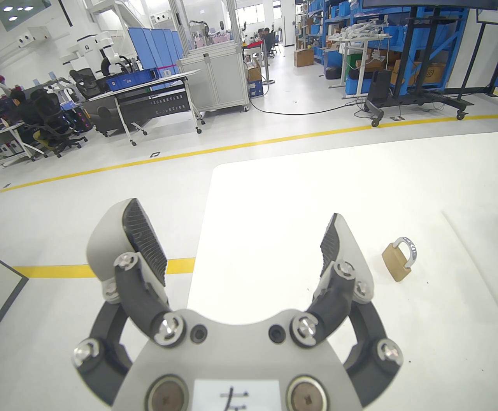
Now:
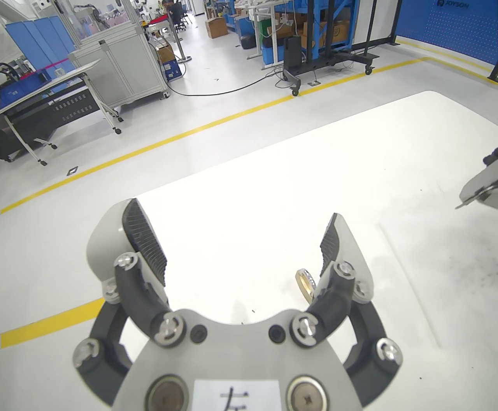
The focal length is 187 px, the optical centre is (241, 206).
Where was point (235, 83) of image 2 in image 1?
[312, 107]
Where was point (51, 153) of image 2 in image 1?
[141, 137]
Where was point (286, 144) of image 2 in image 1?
[380, 146]
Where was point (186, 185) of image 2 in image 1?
[274, 162]
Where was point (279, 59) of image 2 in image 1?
[363, 91]
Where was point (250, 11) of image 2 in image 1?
[342, 44]
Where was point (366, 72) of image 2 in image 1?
[458, 117]
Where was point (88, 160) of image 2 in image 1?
[169, 149]
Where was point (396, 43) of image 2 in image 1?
[494, 94]
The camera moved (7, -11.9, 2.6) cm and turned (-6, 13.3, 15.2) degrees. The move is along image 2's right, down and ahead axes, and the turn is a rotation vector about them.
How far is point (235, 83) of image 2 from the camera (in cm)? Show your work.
Same point in image 1: (312, 107)
Lens distortion: small
Without the rotation = (312, 107) rotated by (6, -13.3, -15.2) degrees = (238, 75)
Shift in y = 75 − 83 = -8 px, too small to triangulate
Estimated depth ≈ 264.9 cm
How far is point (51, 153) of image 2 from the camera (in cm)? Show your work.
Same point in image 1: (141, 137)
Lens distortion: too large to triangulate
Estimated depth ≈ 233.5 cm
